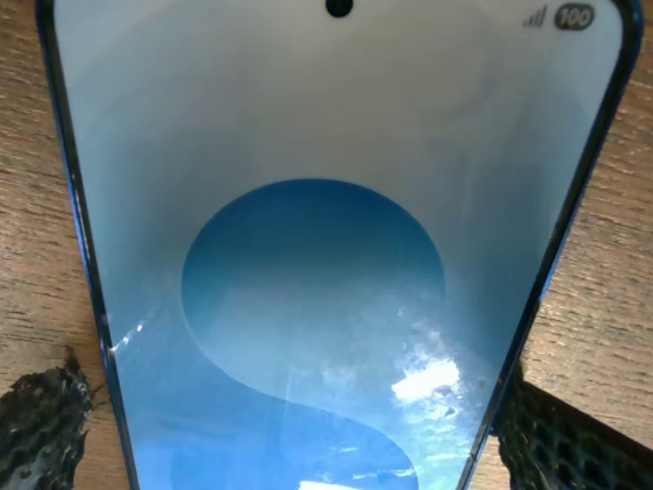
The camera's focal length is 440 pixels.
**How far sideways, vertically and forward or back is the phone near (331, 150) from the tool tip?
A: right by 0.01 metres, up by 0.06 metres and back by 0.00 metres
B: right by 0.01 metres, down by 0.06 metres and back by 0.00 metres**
A

